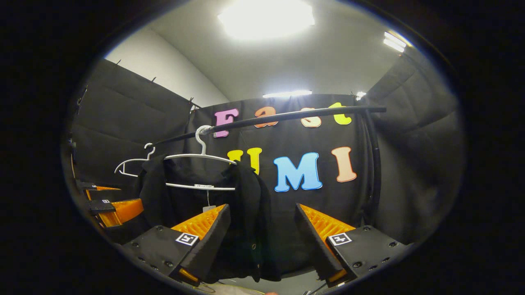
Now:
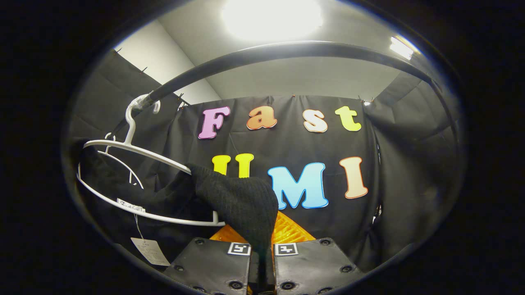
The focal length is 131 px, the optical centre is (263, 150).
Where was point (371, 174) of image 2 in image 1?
[361, 161]
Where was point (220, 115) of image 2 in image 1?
[230, 116]
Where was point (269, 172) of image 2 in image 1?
[274, 161]
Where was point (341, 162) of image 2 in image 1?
[333, 151]
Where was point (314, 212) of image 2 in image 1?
[311, 192]
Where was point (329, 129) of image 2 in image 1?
[322, 124]
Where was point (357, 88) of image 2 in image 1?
[354, 79]
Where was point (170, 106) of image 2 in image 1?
[183, 110]
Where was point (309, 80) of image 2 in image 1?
[307, 74]
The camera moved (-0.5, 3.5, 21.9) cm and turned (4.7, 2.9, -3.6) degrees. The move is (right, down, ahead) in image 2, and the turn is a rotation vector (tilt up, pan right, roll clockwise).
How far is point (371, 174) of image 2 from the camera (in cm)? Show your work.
In image 1: (361, 161)
Lens distortion: too large to triangulate
Depth by eye ≈ 62.4 cm
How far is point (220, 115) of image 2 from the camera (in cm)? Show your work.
In image 1: (230, 116)
Lens distortion: too large to triangulate
Depth by eye ≈ 107.5 cm
